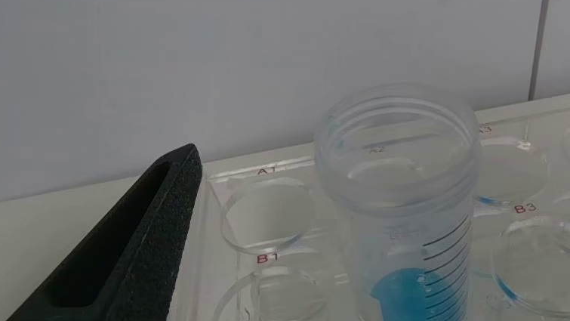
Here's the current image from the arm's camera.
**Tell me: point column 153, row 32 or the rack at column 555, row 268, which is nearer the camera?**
The rack at column 555, row 268.

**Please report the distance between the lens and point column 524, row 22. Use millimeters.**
Approx. 255 mm.

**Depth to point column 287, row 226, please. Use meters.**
Approx. 0.246 m.

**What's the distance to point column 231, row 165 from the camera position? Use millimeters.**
Approx. 298 mm.

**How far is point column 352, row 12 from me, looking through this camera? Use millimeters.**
Approx. 249 mm.

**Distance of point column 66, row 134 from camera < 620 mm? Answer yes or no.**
Yes.

